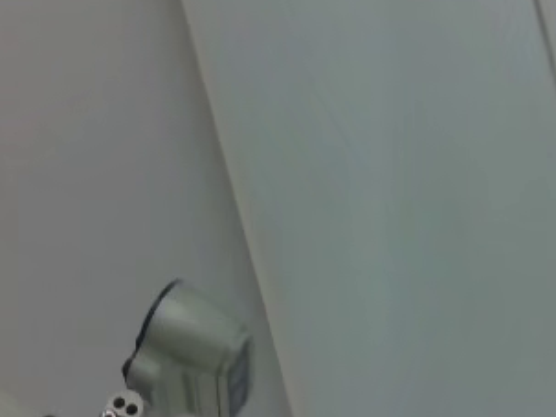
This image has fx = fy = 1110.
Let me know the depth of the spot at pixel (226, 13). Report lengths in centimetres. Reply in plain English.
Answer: The camera sees the spot at pixel (226, 13) at a depth of 100.2 cm.
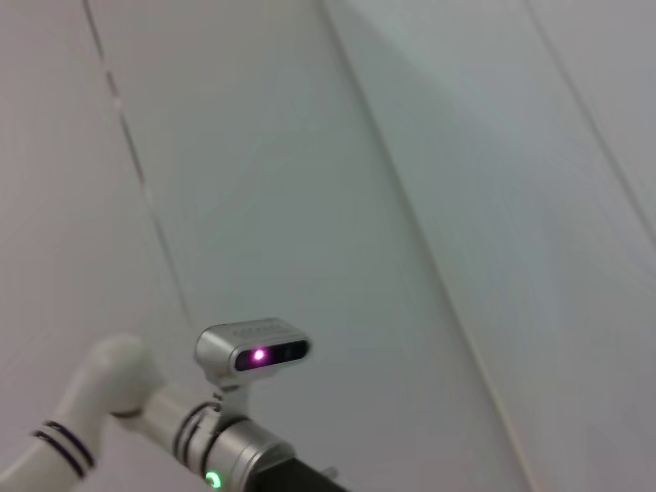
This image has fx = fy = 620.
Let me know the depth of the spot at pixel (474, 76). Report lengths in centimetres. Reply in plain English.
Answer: The camera sees the spot at pixel (474, 76) at a depth of 84.3 cm.
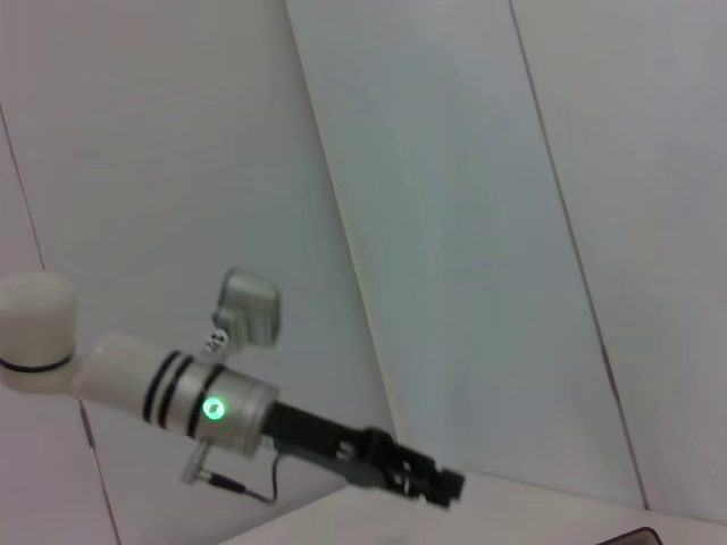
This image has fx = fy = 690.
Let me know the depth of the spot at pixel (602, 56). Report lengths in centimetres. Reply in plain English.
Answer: The camera sees the spot at pixel (602, 56) at a depth of 61.5 cm.
